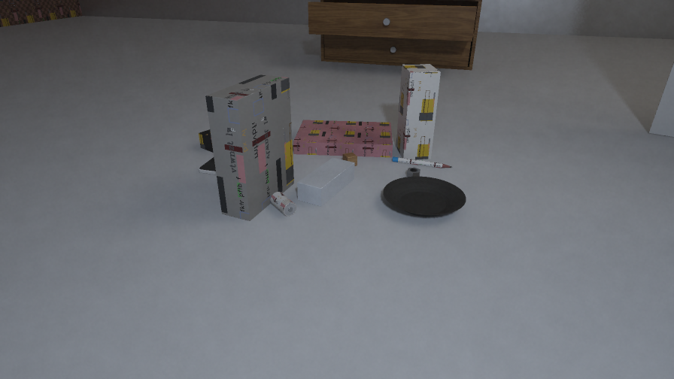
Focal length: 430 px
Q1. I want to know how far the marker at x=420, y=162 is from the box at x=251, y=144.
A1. The distance is about 15.9 in.

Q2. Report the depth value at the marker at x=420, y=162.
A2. It's roughly 37.5 in from the lens.

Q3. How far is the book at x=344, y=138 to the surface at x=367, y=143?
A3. roughly 2.4 in

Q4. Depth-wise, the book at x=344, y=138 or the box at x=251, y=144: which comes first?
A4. The box is closer to the camera.

